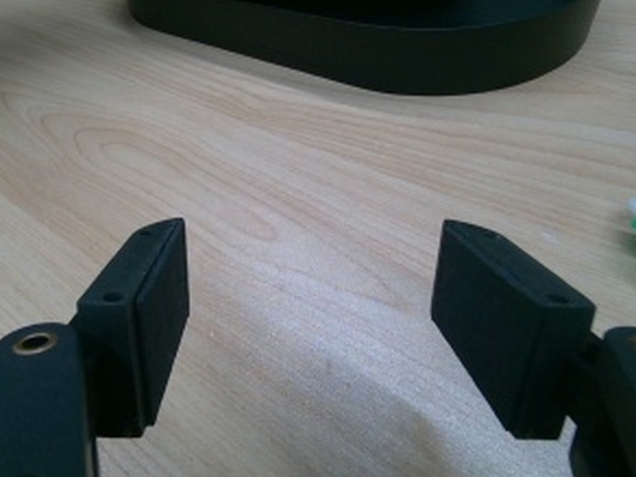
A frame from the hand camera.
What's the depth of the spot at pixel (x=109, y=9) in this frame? About 315 mm.
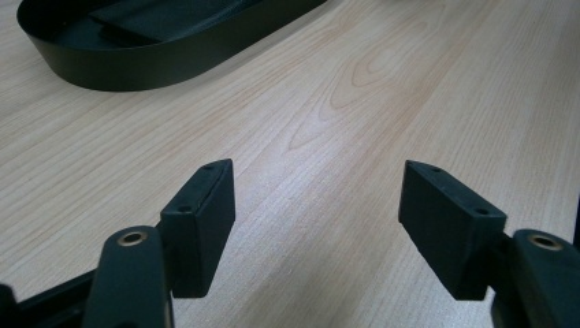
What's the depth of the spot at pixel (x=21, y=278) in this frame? About 123 mm.
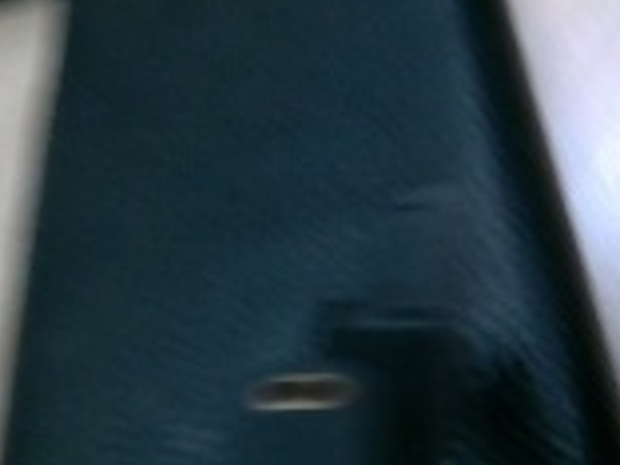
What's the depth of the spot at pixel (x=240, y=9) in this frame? About 174 mm.
